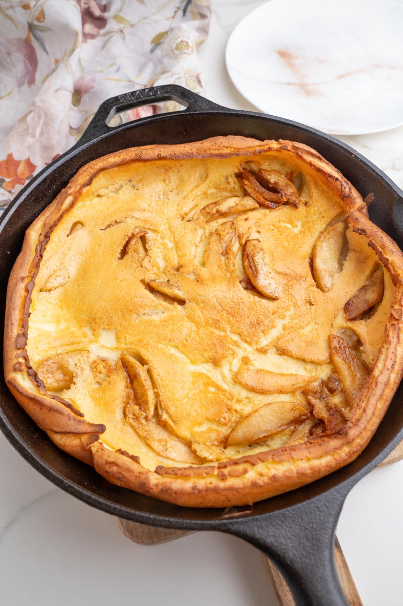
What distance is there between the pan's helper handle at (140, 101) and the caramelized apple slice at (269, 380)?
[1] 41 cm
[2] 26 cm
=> 2
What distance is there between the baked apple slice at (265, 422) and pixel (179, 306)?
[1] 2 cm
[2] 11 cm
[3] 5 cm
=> 2
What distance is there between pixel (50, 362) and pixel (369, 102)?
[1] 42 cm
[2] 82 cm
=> 1
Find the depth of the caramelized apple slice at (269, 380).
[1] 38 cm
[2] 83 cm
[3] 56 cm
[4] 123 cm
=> 3
